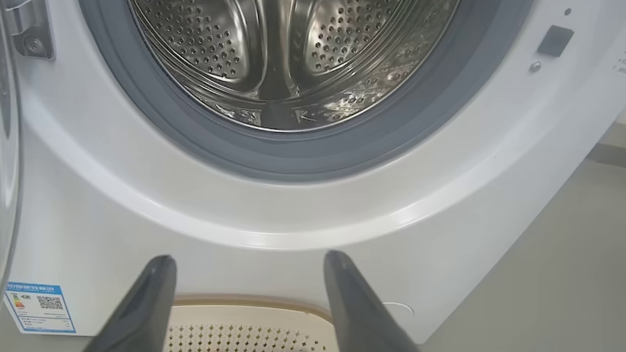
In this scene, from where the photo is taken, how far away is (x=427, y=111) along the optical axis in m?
0.348

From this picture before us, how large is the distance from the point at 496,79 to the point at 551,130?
7.1 centimetres

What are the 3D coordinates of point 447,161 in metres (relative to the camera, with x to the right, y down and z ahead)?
(0.127, -0.013, 0.384)

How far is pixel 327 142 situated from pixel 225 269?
0.174m

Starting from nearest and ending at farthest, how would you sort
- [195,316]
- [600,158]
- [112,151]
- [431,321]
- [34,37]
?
[34,37] → [112,151] → [195,316] → [431,321] → [600,158]

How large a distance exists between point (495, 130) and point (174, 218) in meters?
0.311

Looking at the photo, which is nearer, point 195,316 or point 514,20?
point 514,20

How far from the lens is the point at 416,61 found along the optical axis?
363 millimetres

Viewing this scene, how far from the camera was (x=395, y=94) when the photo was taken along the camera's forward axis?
37.1 cm

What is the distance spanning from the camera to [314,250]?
40.4 cm

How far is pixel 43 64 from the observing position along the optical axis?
0.251 metres

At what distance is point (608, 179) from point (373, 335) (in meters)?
1.537

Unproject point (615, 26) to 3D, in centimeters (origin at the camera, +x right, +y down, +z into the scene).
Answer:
(22.7, -11.3, 31.4)

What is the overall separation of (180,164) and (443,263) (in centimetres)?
31.8

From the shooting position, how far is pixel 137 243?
0.354m

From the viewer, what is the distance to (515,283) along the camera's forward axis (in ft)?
2.577

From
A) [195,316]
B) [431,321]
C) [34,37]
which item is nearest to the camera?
[34,37]

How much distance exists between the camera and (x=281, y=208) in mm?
384

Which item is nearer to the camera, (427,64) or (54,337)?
(427,64)

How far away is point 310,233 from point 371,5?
33.2cm

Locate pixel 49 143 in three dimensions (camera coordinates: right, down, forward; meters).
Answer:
(-0.208, -0.026, 0.273)

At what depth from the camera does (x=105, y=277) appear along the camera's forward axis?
37.5cm

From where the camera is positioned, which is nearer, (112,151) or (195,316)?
(112,151)
